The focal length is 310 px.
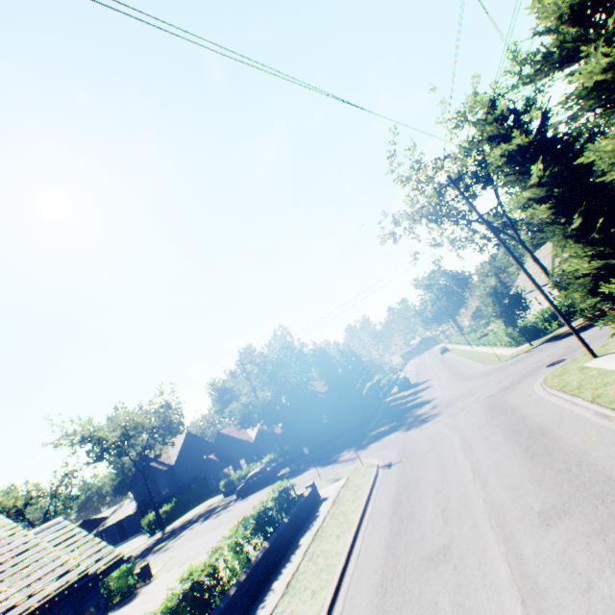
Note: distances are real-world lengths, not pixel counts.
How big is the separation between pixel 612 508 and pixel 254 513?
11.7m

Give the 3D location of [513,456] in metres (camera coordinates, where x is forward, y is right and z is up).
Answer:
(9.94, 6.66, -4.83)

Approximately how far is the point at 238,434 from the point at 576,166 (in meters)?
48.5

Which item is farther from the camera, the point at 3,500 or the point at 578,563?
the point at 3,500

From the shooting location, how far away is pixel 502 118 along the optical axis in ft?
45.2

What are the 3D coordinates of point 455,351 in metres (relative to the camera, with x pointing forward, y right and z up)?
(58.06, 28.03, -8.26)

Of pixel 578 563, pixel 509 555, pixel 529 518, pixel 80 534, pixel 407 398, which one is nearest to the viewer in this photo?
pixel 578 563

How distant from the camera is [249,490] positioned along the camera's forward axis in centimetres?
2998

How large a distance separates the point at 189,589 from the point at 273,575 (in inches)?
119

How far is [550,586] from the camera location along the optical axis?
5211 millimetres

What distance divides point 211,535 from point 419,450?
1644 centimetres

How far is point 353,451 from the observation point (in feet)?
77.0

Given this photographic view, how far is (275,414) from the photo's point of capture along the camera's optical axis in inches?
1351

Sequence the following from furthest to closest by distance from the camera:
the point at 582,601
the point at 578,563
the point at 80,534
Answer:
the point at 80,534 > the point at 578,563 > the point at 582,601

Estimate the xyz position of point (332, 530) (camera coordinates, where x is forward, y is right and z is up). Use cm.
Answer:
(1167, 93, -848)

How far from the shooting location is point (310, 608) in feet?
25.9

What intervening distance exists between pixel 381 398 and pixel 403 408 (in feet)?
49.0

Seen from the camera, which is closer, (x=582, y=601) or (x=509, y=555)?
(x=582, y=601)

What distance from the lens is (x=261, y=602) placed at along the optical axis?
9445 mm

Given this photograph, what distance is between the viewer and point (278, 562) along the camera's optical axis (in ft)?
37.9

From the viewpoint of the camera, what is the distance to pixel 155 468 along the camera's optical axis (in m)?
50.5

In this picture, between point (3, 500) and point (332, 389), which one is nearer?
point (332, 389)

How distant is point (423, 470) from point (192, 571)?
926 centimetres
